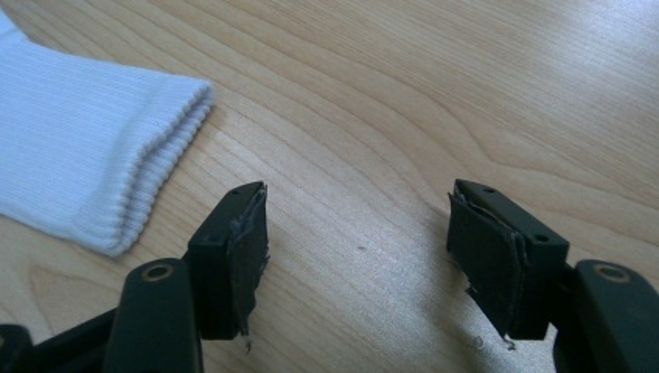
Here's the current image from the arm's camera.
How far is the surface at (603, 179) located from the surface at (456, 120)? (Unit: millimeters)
~53 mm
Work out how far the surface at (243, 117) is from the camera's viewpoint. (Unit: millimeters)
~134 mm
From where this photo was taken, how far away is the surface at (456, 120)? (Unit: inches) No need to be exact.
~5 in
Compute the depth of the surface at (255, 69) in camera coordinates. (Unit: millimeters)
~145 mm
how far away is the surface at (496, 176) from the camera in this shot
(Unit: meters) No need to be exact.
~0.12 m
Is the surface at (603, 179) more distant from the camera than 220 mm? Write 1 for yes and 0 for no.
0
